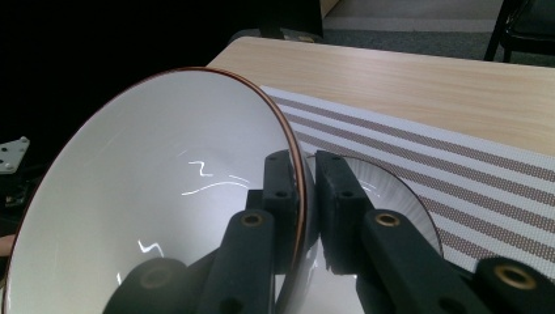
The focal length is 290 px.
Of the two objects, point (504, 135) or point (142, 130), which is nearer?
point (142, 130)

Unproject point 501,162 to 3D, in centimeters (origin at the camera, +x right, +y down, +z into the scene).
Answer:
(20.2, 0.6, 25.3)

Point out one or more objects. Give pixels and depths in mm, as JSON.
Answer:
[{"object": "white plate", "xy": [393, 196], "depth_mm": 244}, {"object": "white bowl", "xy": [151, 196], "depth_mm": 193}]

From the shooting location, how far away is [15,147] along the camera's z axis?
0.320m

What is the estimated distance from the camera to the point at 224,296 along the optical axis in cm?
4.9

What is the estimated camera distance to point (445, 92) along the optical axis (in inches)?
12.67

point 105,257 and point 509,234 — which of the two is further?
point 509,234

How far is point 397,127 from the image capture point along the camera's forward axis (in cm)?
31.3

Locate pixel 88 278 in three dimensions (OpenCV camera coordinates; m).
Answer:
(-0.112, 0.072, 0.167)

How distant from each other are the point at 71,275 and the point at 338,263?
16.5 centimetres

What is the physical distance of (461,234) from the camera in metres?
0.229

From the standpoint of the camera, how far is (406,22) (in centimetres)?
150.9

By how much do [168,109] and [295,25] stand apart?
147.3cm

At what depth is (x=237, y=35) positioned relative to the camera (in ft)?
5.318

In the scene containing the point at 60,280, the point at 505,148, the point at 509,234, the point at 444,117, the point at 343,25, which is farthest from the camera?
the point at 343,25

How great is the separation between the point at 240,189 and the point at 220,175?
17 millimetres

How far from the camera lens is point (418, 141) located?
29.4cm

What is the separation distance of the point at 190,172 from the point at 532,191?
0.271 meters
